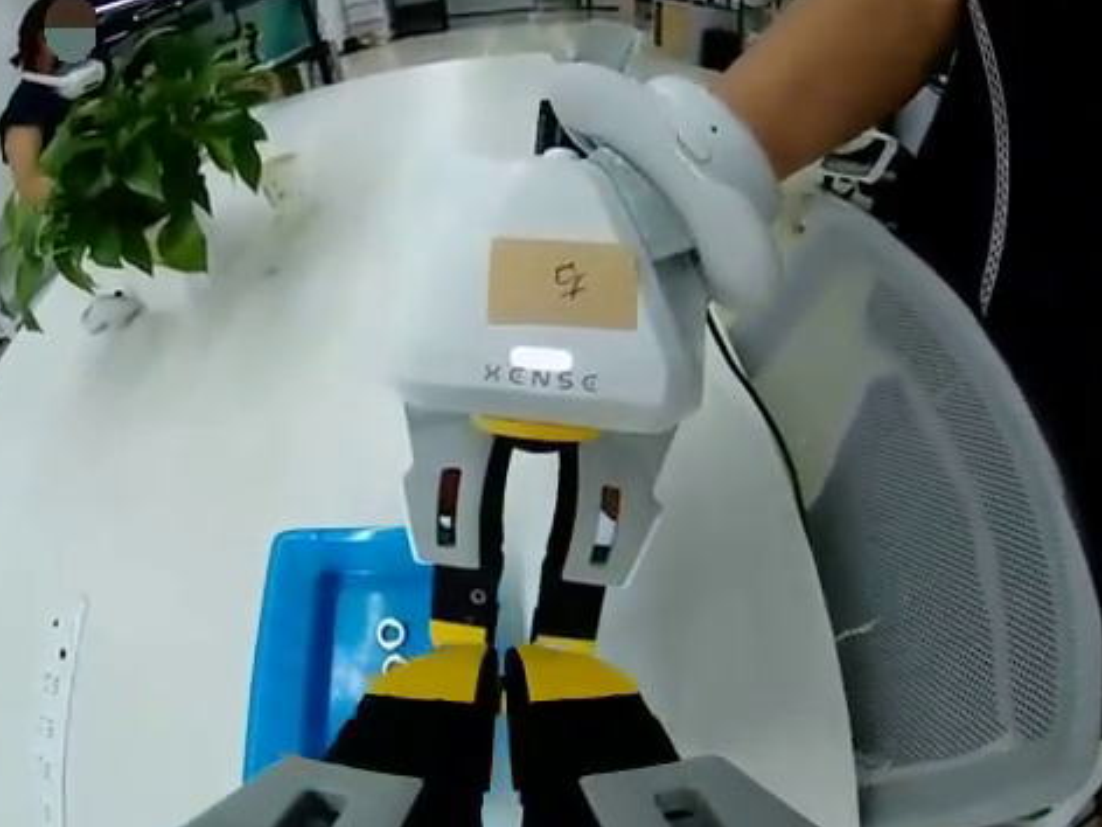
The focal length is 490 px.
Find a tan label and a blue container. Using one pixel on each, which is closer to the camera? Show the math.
Tan label: at (542, 281), depth: about 8.2 cm
Blue container: at (335, 582), depth: about 30.0 cm
Comparison: 8.2 < 30.0
Answer: tan label
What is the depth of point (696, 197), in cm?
7.8
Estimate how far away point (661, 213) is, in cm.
8.5
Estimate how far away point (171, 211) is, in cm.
39.8
